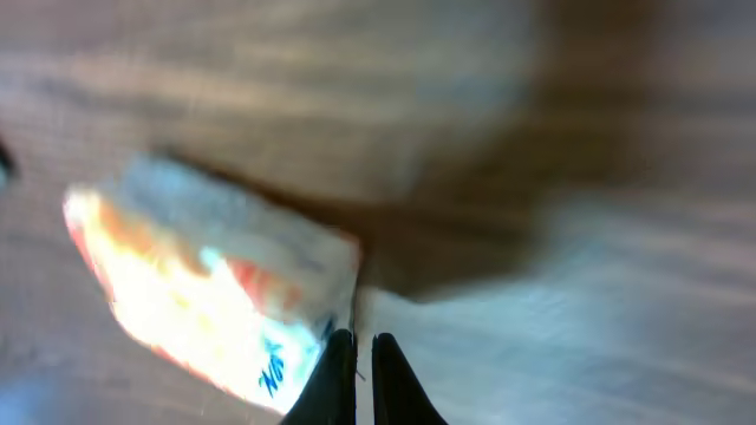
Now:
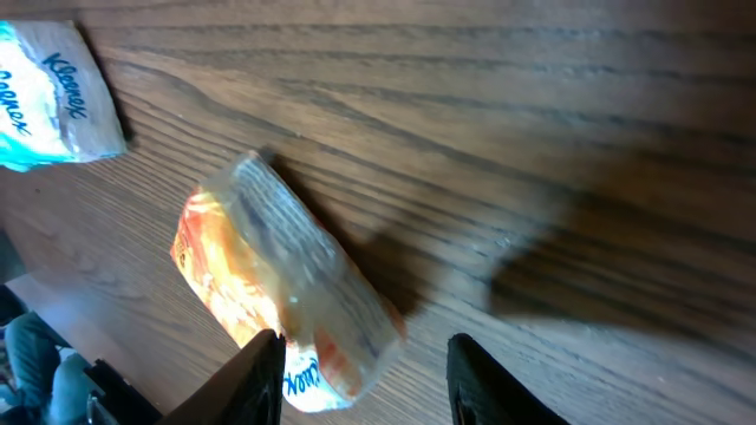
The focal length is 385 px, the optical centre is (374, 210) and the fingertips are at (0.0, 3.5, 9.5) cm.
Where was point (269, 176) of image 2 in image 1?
[162, 166]
